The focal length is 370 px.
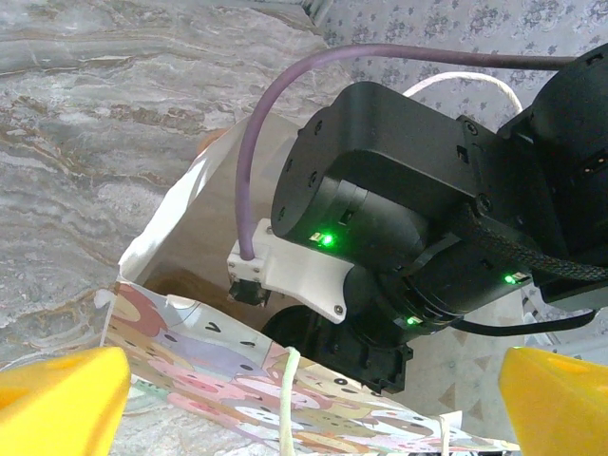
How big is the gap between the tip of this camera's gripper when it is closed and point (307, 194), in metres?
0.064

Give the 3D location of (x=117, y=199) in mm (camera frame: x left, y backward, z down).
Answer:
(214, -414, -32)

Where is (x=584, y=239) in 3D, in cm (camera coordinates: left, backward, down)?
(-8.9, -11.9, 0.4)

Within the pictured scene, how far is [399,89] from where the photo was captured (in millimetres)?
784

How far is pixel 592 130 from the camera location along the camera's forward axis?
12.1 cm

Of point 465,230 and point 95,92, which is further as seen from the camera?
point 95,92

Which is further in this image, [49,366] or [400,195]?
[400,195]

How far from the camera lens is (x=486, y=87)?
26.11 inches

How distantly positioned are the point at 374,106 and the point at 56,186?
389mm

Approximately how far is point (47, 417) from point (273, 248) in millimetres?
146

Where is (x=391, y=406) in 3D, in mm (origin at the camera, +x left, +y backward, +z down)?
(-39, -176, 84)

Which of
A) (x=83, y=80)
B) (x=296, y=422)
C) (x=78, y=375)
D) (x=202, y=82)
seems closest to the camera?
(x=78, y=375)

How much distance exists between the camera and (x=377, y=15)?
2.501 ft

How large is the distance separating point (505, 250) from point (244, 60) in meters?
0.604

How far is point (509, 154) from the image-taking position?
150mm

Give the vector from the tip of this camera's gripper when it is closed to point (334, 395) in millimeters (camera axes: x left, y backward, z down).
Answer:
(-12, -92, 48)

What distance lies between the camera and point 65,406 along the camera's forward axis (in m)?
0.072

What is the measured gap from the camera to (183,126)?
503 millimetres

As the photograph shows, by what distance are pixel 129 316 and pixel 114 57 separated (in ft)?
1.579

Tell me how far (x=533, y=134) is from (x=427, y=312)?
0.308 feet

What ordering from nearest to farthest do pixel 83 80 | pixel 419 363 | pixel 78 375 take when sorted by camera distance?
1. pixel 78 375
2. pixel 419 363
3. pixel 83 80

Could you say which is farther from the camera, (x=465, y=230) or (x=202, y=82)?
(x=202, y=82)

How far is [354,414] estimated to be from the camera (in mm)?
203

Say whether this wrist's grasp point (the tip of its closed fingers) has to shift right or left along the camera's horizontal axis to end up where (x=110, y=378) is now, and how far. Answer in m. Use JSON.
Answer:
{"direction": "left", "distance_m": 0.048}

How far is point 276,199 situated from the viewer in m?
0.167

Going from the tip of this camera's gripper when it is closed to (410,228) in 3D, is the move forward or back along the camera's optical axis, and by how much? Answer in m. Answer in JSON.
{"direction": "forward", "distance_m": 0.052}

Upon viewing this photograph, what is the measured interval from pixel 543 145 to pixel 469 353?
16.2cm
